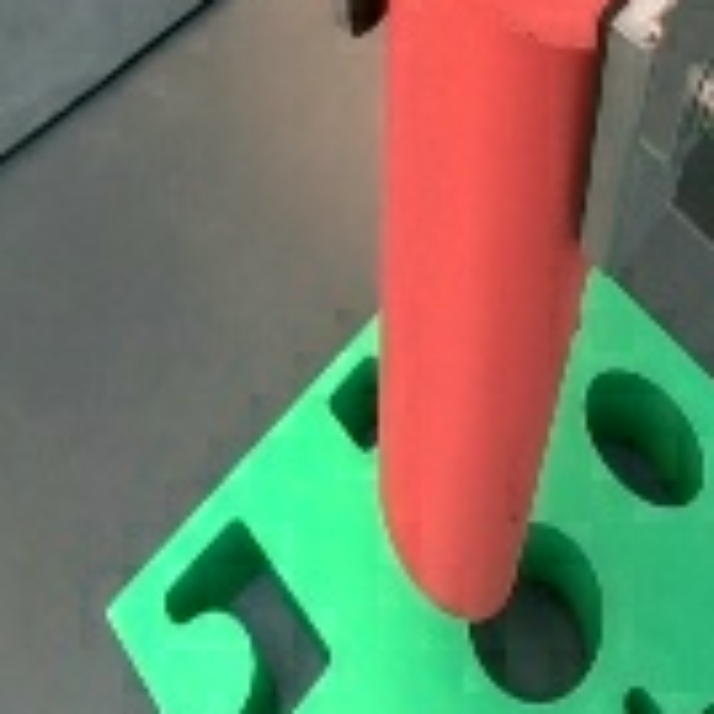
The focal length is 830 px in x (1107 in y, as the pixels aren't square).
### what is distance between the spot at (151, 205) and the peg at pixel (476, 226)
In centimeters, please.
37.0 cm

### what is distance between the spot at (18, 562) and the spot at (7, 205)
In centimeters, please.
16.6 cm

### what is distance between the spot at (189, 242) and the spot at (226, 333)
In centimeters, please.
5.2 cm

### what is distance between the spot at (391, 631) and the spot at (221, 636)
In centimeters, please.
6.5 cm

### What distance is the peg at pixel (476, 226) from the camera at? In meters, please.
Somewhere near 0.140 m.

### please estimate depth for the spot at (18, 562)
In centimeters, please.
I'd estimate 40.8 cm.

